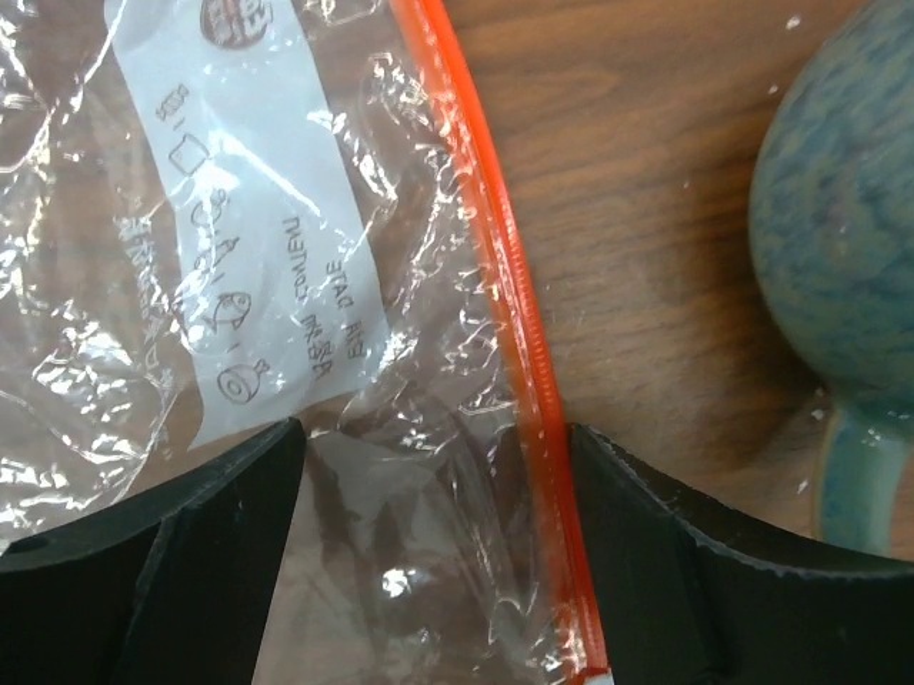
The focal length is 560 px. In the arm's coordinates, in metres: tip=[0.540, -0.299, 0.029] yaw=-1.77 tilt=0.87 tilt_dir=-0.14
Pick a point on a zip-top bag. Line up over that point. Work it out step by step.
Zip-top bag: at (429, 471)
Where the gripper would land: (437, 435)
Gap right in the picture ≈ -0.002 m
Gap up in the picture ≈ -0.010 m
Picture right, in the arm's axes = (cos(yaw), sin(yaw)) = (cos(-1.77), sin(-1.77)) = (-0.198, -0.980)
Picture up, in the arm's axes = (-sin(yaw), cos(yaw)) = (0.980, -0.198)
Move = gap right · picture right + gap up · picture up = -0.002 · (-0.198, -0.980) + (-0.010) · (0.980, -0.198) = (-0.009, 0.004) m
Goal = tip + move = (0.540, -0.299) + (-0.009, 0.004) = (0.531, -0.295) m
Length of the move = √((-0.009)² + 0.004²) = 0.010 m
Lined up to begin with (within 0.02 m)? 0.010 < 0.02, so yes
